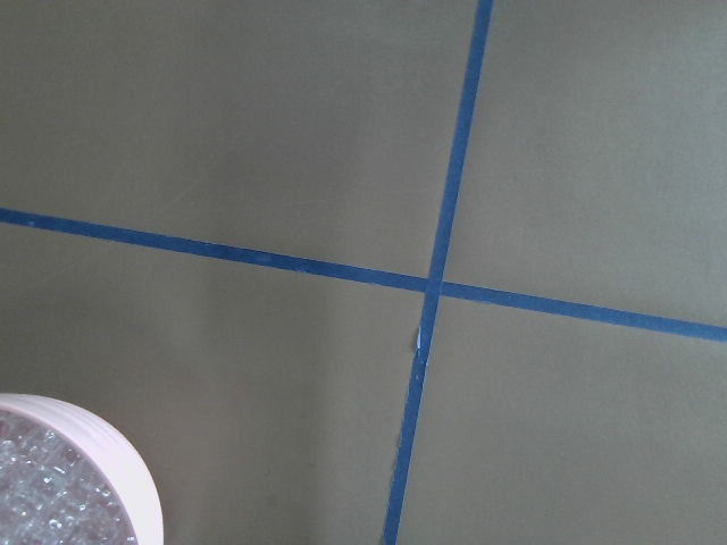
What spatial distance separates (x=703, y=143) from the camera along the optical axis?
0.357 meters

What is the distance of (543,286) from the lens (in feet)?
1.194

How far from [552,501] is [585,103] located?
0.910 ft

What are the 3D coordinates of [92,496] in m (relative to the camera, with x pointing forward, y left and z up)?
(0.333, 0.173, -0.144)

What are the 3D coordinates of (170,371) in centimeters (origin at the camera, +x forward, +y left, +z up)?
(37.5, 13.8, -7.2)

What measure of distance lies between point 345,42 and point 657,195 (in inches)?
9.37

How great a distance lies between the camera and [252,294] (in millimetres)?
371

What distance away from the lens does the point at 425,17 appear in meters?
0.360

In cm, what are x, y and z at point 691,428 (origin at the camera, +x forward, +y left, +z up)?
(36.4, -22.7, -11.0)

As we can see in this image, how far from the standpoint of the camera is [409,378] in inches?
14.54

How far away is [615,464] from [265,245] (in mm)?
289

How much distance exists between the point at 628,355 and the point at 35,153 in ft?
1.447

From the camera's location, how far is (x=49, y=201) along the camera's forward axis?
14.72 inches

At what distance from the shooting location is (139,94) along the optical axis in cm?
36.9

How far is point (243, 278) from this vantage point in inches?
14.60

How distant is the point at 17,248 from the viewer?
0.376 meters

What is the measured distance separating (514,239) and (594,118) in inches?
3.86

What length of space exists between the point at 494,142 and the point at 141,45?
0.255 metres
